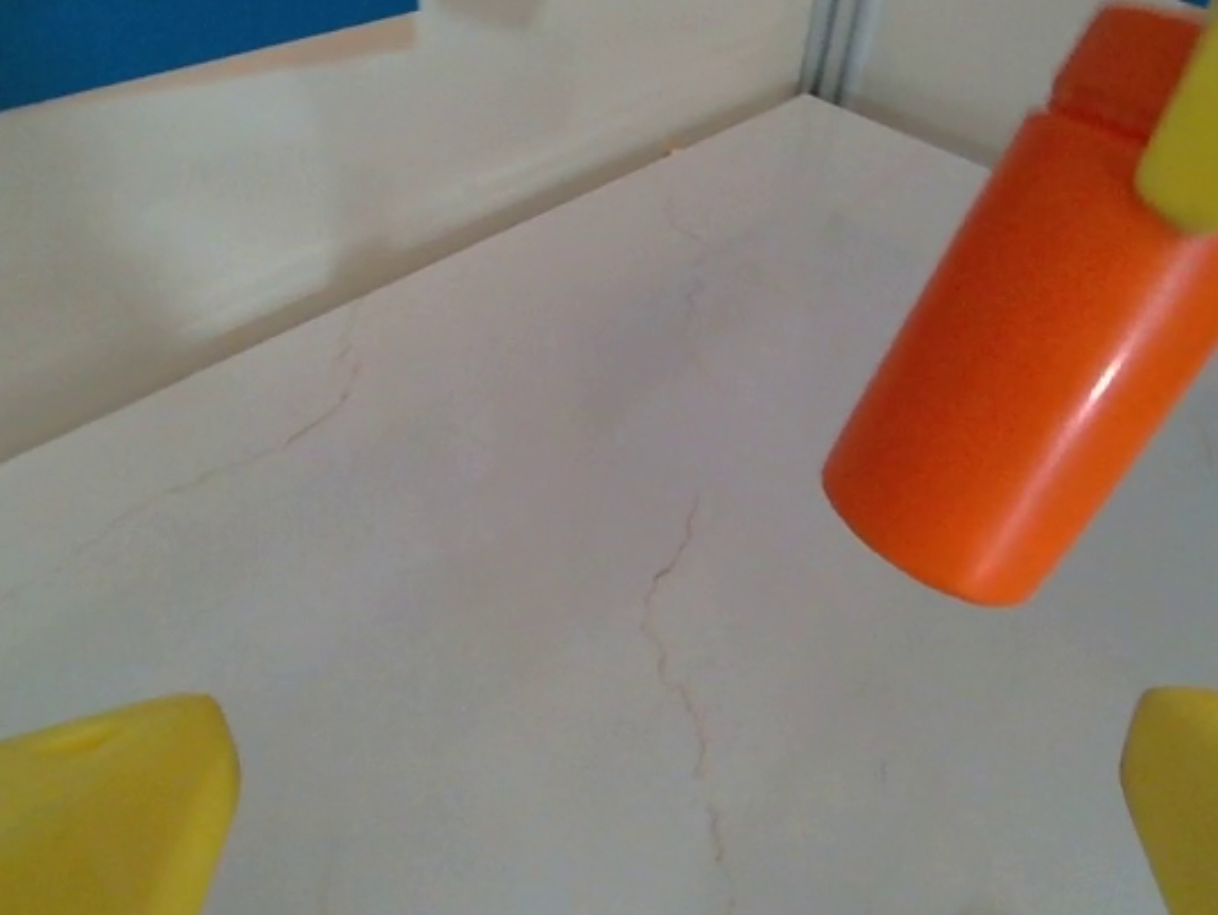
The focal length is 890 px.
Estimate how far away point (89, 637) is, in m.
0.305
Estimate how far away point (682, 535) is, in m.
0.364
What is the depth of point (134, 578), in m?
0.324
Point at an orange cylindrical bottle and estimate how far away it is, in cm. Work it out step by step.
Position in the image: (1065, 318)
Opposite edges: (958, 234), (1182, 388)
Apparent size = sqrt((1182 - 958)^2 + (388 - 234)^2) = 272 px
Real size ≈ 4.9 cm
Depth = focal length * real size / apparent size = 890 * 4.9 / 272 = 16.0 cm
